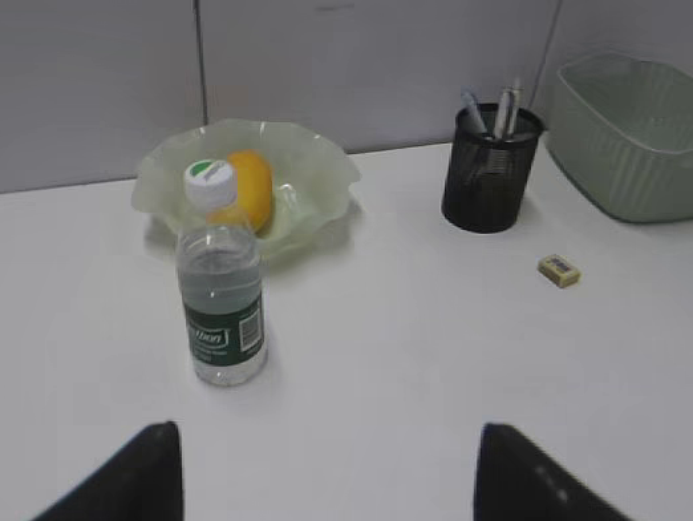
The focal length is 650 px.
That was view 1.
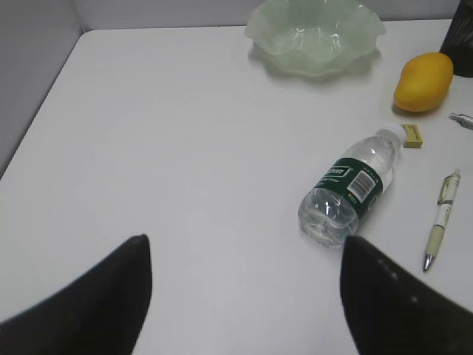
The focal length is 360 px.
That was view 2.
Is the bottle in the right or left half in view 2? Right
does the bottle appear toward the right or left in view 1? Left
